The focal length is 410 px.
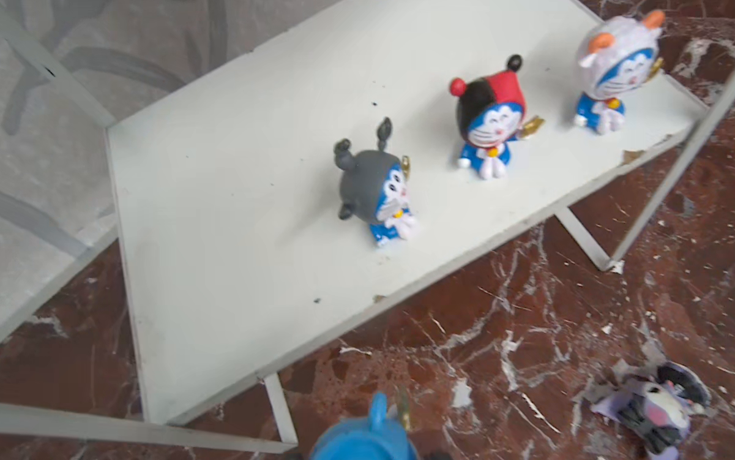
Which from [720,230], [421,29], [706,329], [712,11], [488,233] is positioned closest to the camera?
[488,233]

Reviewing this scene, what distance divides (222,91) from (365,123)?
0.345 feet

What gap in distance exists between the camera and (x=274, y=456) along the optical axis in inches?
12.79

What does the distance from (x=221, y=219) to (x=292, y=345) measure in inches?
3.18

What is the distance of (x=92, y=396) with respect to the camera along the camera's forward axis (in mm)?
384

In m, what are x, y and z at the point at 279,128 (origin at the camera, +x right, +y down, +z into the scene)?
(-0.052, -0.056, 0.246)

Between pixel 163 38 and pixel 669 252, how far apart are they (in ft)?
1.65

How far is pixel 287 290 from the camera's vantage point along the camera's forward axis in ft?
0.65

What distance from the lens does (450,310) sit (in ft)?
1.13

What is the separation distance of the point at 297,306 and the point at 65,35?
1.166 feet

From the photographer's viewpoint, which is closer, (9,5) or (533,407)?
(533,407)

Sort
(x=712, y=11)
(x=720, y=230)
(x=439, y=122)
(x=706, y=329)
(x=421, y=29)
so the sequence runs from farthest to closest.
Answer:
(x=712, y=11)
(x=720, y=230)
(x=706, y=329)
(x=421, y=29)
(x=439, y=122)

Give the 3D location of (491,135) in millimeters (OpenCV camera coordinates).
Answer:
(53, -38, 177)

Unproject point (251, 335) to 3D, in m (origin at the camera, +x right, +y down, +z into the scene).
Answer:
(-0.055, 0.046, 0.193)

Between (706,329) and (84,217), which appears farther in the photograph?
(84,217)

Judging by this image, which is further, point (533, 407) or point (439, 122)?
point (533, 407)

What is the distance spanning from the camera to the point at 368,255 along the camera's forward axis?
0.648 ft

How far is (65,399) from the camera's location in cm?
38.8

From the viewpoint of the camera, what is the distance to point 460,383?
317mm

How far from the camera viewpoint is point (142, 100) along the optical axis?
445 mm

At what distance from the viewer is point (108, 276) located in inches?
17.36

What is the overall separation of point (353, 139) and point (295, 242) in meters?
0.06

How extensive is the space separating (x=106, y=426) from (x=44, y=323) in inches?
14.52
